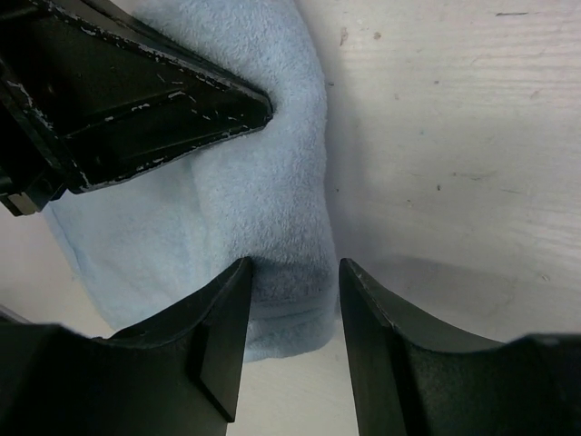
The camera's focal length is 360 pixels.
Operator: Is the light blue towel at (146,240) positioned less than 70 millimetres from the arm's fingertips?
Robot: No
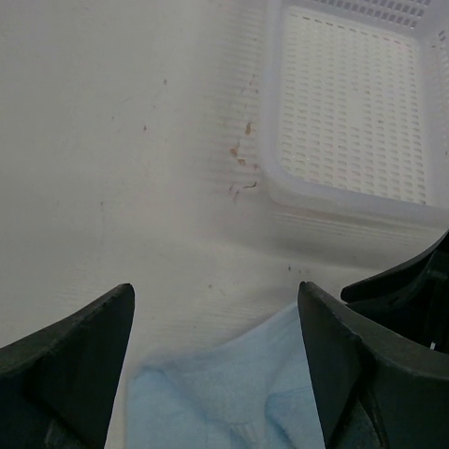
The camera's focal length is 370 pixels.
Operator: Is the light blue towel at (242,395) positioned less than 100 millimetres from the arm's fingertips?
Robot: No
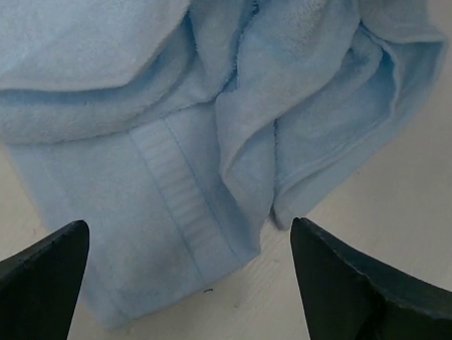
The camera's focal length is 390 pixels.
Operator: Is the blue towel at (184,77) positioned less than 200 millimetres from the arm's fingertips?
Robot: Yes
